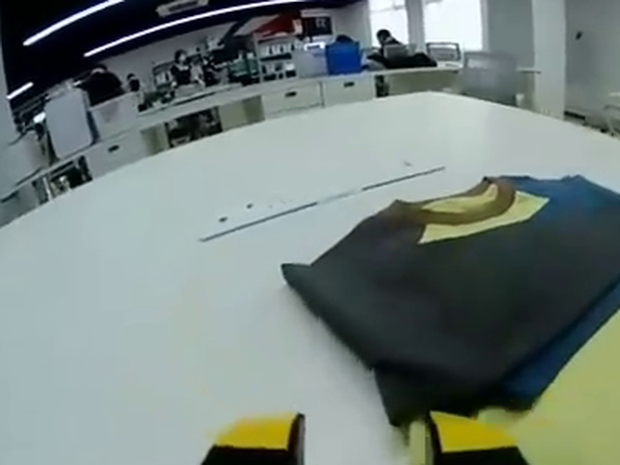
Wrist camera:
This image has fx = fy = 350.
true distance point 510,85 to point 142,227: 2.713 m
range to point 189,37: 5.364 m
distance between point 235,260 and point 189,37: 6.547 m
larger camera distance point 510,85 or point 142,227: point 510,85
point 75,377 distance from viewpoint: 0.214 m
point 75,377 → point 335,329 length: 0.209 m
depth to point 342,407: 0.157 m
